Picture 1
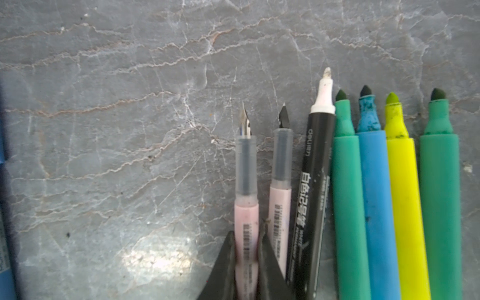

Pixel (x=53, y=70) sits 0.100m from the camera.
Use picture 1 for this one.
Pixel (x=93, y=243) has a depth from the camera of 0.096m.
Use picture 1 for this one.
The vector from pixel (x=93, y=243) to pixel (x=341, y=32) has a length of 0.190m.
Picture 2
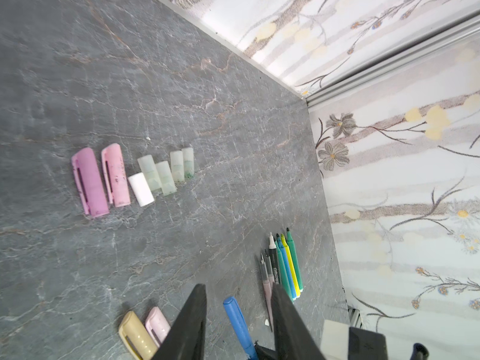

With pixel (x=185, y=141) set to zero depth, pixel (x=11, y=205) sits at -0.128m.
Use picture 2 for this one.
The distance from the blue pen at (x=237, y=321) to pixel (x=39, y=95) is 0.266m.
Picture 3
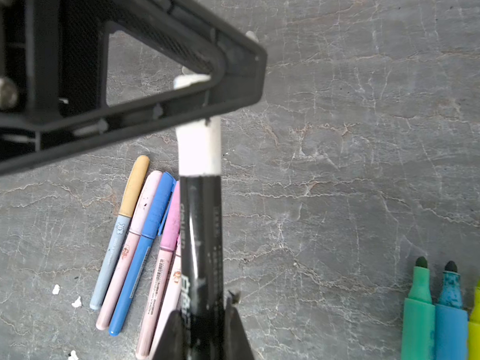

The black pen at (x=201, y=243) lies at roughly 0.082m from the camera.
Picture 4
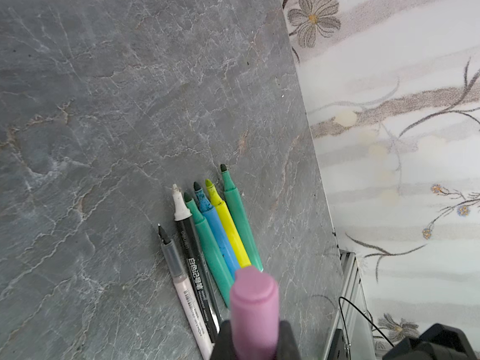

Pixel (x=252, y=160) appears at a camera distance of 0.350m.
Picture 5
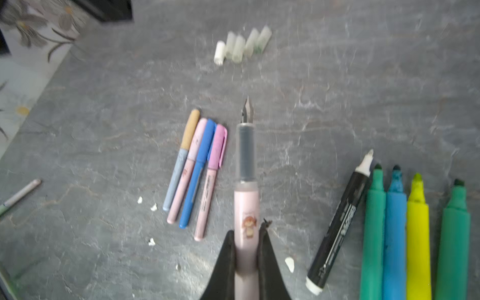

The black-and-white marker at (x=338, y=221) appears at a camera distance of 0.162m.
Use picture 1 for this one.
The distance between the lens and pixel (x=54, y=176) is 0.097m.
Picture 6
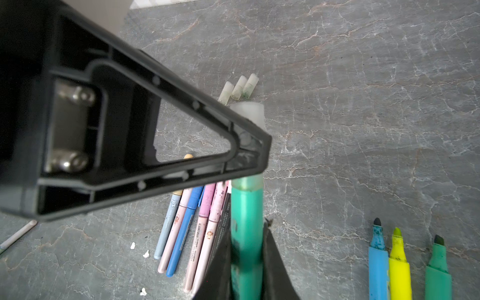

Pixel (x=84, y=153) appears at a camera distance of 0.061m.
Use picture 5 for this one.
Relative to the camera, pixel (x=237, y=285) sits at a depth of 0.082m.
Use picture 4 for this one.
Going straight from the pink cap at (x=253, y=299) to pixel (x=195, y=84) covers 0.246m.
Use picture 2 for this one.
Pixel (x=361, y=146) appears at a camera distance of 0.681m.
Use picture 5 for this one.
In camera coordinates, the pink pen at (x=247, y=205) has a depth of 0.086m.
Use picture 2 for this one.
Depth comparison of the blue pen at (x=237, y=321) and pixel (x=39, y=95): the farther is the blue pen at (x=237, y=321).
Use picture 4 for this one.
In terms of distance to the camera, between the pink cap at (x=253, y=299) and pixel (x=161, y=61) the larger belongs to pixel (x=161, y=61).
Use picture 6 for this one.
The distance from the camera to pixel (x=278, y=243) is 0.194m.
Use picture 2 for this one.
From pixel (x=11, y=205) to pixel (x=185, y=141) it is 0.171m.
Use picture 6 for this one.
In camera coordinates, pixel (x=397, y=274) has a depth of 0.147m.
